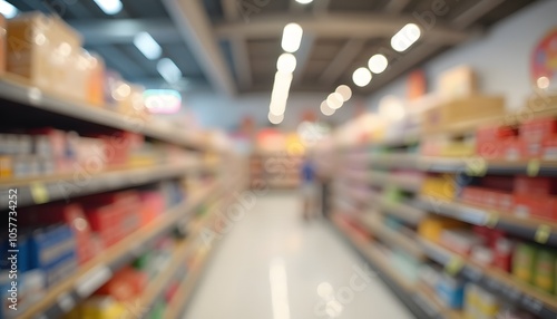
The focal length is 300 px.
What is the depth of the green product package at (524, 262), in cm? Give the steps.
Edges: (526, 243), (521, 279)
Real size ≈ 22.6 cm
Size in the image = √((526 - 521)² + (279 - 243)²) = 36 px
Distance = focal length × real size / size in the image = 300 × 22.6 / 36 = 188.3 cm
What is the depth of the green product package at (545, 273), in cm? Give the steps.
Edges: (545, 249), (543, 290)
Real size ≈ 23.5 cm
Size in the image = √((545 - 543)² + (290 - 249)²) = 41 px
Distance = focal length × real size / size in the image = 300 × 23.5 / 41 = 172.0 cm
